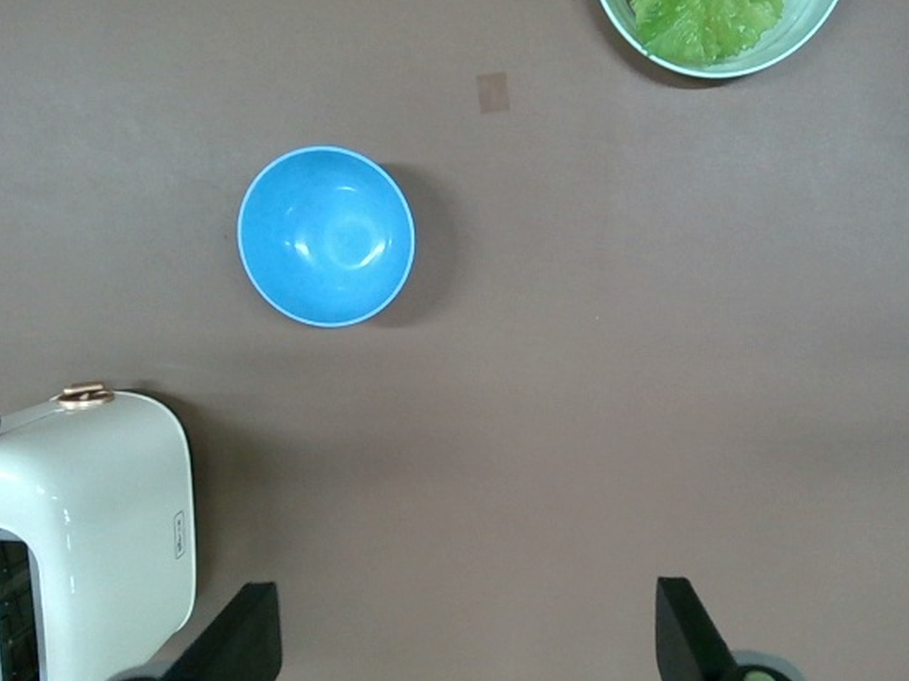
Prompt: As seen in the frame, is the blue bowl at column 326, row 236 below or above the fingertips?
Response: Above

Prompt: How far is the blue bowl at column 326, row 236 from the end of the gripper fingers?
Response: About 42.1 centimetres

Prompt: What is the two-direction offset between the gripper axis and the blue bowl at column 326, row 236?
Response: Left: 14.4 centimetres / up: 12.5 centimetres

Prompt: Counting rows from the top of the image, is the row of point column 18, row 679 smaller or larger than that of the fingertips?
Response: Larger

